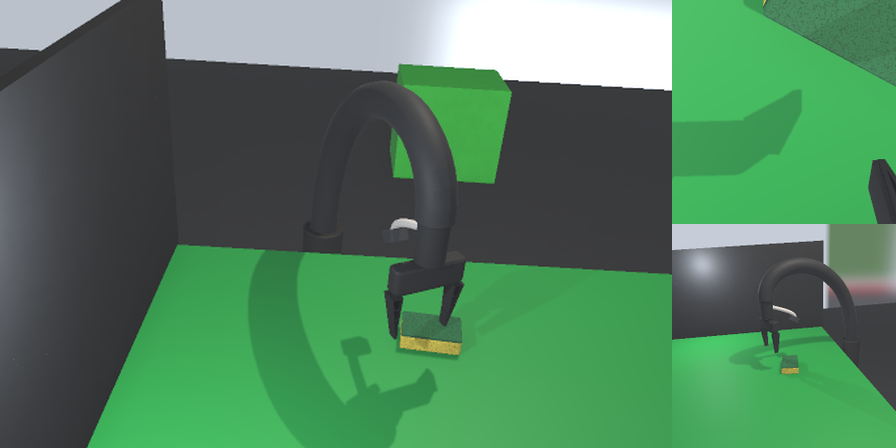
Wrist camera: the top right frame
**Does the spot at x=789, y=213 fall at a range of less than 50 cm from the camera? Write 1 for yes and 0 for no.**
1

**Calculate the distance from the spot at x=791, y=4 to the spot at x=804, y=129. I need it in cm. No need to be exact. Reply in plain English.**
The real-world distance between the spot at x=791, y=4 and the spot at x=804, y=129 is approximately 10 cm.

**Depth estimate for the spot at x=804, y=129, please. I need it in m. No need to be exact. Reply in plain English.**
In this image, the depth of the spot at x=804, y=129 is roughly 0.23 m.

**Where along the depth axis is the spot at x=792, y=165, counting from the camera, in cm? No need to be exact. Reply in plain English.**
The spot at x=792, y=165 lies at roughly 26 cm from the camera.

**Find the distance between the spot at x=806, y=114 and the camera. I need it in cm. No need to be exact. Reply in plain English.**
Looking through the camera, the spot at x=806, y=114 is about 23 cm away.

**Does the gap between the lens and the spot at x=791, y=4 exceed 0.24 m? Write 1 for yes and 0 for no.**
0

